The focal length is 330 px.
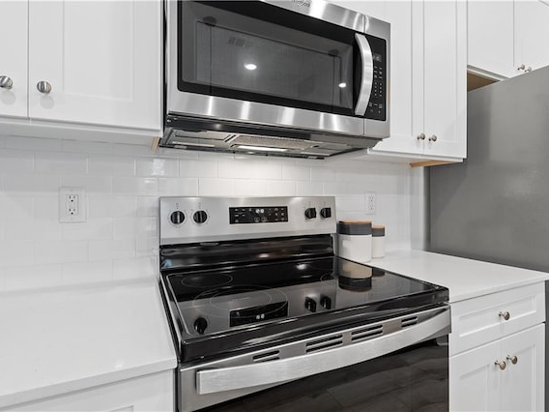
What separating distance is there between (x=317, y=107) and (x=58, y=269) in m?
1.09

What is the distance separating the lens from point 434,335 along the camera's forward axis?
1046 mm

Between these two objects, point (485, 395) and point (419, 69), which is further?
point (419, 69)

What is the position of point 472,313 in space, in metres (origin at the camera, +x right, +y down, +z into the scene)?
(0.71, 0.39, 1.18)

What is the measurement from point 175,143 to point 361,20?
84 cm

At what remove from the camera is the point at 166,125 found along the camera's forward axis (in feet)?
3.28

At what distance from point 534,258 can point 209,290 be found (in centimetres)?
145

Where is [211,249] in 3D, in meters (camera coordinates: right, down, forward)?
(-0.26, 0.18, 1.36)

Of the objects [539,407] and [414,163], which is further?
[414,163]

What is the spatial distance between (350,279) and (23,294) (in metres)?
1.14

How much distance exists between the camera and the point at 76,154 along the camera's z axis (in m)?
1.19

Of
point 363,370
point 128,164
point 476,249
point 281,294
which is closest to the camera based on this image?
point 363,370

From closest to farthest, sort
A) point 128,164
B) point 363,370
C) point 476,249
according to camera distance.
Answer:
point 363,370 → point 128,164 → point 476,249

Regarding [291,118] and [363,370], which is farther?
[291,118]

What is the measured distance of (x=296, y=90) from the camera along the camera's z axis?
111 centimetres

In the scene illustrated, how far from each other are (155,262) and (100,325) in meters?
0.45

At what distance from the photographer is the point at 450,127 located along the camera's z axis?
5.20 ft

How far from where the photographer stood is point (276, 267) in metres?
1.43

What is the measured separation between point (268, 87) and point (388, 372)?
0.94 meters

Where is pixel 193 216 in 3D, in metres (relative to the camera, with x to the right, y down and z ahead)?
(-0.32, 0.04, 1.31)

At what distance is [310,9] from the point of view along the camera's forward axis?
111 centimetres

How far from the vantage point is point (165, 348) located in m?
0.74

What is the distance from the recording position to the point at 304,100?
1.13 m
